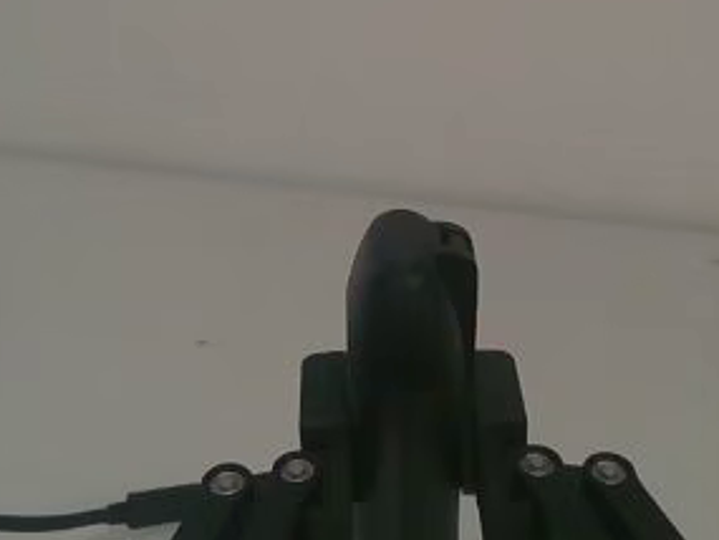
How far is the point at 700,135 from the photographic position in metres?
0.518

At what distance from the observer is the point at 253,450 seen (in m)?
0.378

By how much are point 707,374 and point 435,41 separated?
220 mm

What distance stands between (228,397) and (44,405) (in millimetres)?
72

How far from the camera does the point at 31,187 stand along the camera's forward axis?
1.771ft

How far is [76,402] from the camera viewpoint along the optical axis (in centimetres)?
40.0

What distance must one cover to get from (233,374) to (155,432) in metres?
0.042

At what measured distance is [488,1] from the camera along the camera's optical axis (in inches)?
19.66

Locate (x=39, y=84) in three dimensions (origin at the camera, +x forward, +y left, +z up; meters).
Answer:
(0.584, 0.191, 0.111)

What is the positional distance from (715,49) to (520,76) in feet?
0.324

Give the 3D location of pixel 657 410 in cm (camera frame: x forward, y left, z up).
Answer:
(40.0, -11.9, -5.5)

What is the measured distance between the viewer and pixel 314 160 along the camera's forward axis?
1.857 ft

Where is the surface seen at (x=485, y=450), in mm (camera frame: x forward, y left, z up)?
(159, -20, -28)

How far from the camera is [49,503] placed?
35.8 centimetres

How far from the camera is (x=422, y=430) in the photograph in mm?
159

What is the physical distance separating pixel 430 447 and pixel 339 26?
39.7 centimetres

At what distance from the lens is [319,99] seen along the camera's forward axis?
55.0 centimetres
